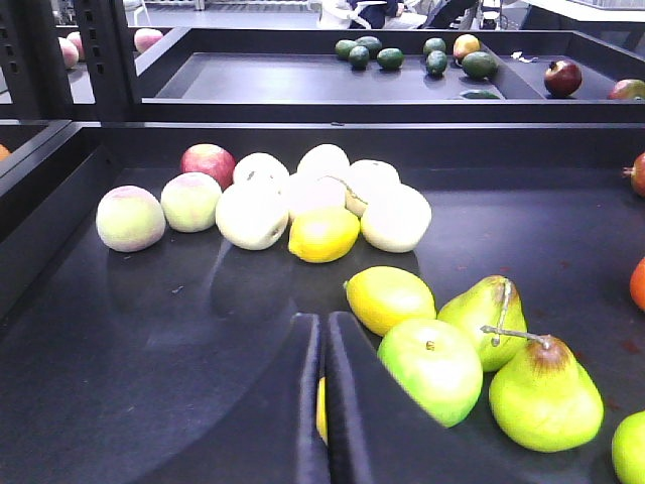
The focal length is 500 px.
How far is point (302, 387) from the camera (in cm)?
8.4
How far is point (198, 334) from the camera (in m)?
0.485
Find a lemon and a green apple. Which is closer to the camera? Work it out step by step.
Lemon: pixel (386, 294), depth ≈ 45.5 cm
Green apple: pixel (628, 443), depth ≈ 34.0 cm
Depths: 34.0 < 45.5
Closer: green apple
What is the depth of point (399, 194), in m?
0.586
